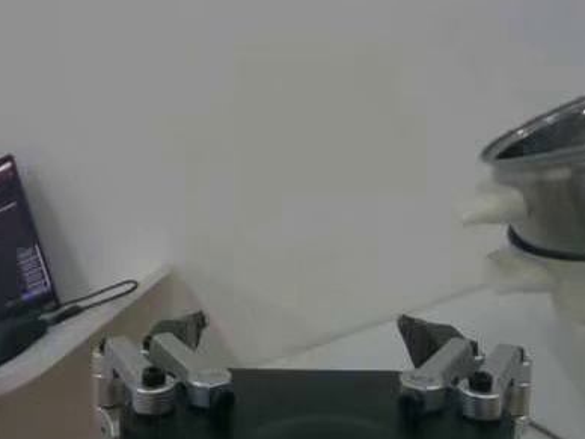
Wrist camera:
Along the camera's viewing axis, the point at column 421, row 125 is 67.9 cm out.
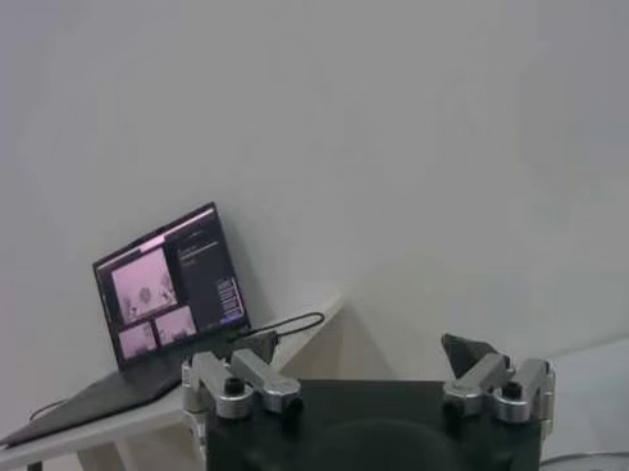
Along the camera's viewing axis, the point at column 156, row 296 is 89.9 cm out.
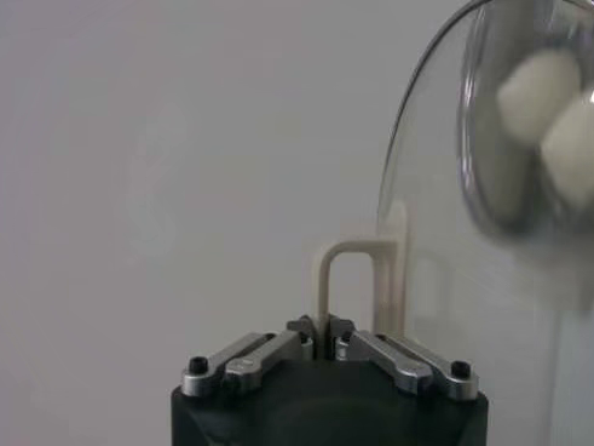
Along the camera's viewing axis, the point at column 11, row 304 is 61.6 cm out.
